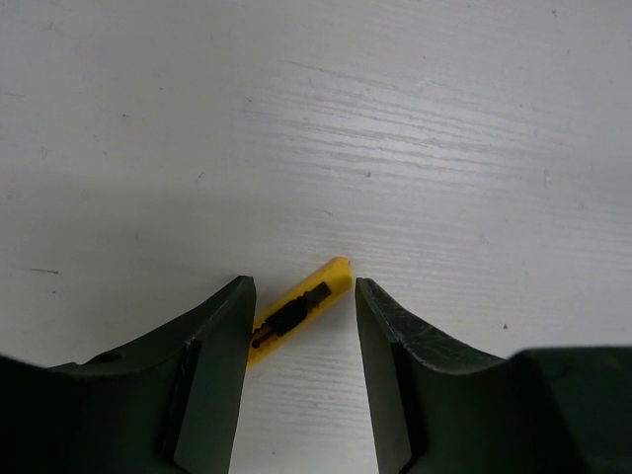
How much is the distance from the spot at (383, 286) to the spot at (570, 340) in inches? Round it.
4 inches.
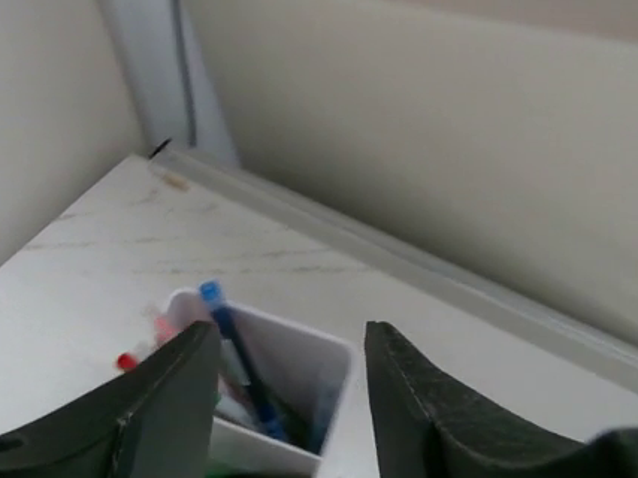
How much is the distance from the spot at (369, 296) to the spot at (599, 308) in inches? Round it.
7 inches.
